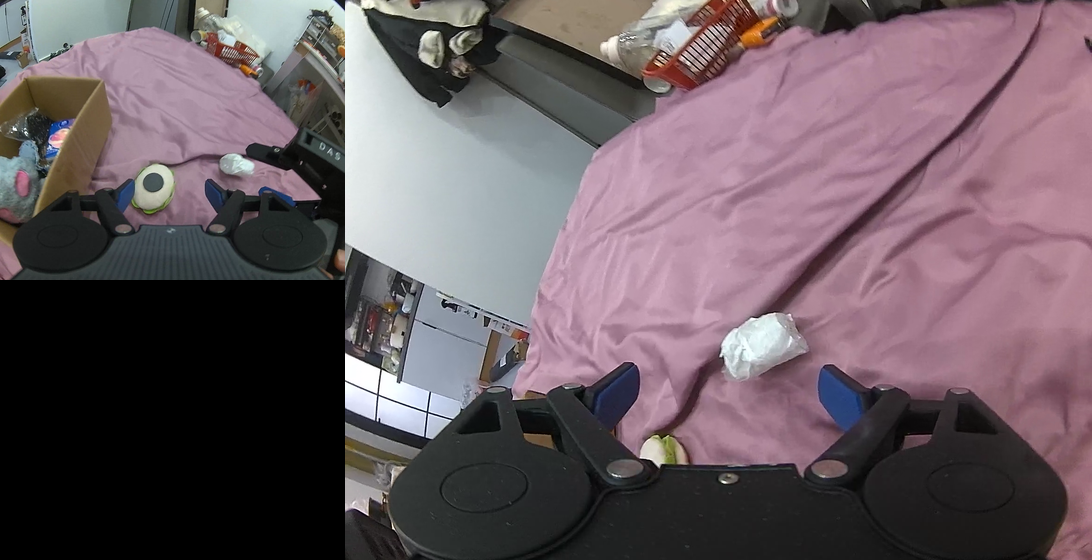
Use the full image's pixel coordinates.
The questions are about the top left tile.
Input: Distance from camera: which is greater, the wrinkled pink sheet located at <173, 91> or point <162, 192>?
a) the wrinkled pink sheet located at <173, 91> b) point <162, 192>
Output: a
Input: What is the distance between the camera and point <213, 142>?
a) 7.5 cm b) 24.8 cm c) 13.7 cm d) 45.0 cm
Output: b
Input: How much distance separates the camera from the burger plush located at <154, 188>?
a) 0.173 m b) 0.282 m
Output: a
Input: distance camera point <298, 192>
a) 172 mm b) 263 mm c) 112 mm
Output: b
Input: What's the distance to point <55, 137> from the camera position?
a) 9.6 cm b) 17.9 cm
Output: b
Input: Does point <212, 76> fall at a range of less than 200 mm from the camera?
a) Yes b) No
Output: b
